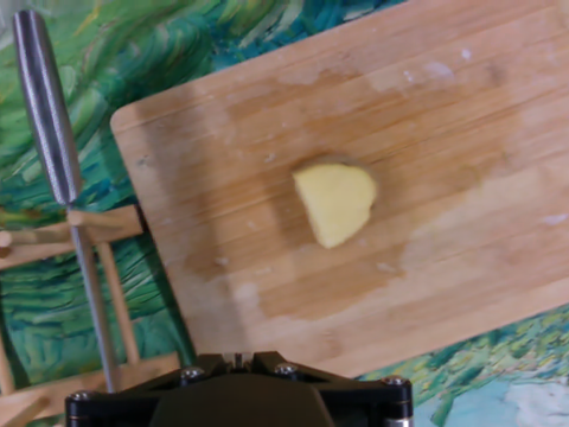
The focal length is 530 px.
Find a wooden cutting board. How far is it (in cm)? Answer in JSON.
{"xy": [443, 89], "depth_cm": 37.7}
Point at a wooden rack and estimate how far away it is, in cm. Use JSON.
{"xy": [17, 407], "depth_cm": 38.8}
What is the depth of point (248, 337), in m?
0.382
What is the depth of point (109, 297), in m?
0.398
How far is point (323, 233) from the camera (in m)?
0.357
